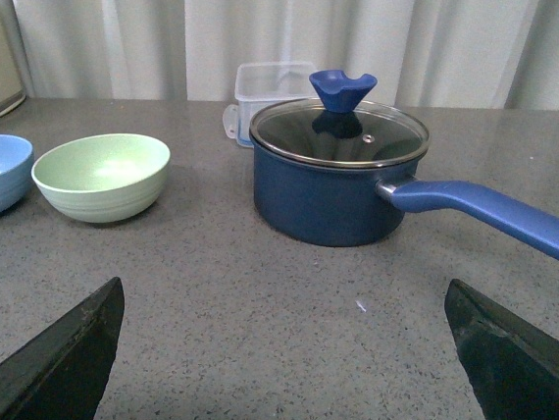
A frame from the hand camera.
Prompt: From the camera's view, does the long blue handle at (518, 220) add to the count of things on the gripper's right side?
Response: Yes

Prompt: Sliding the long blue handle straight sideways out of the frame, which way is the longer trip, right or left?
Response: Left

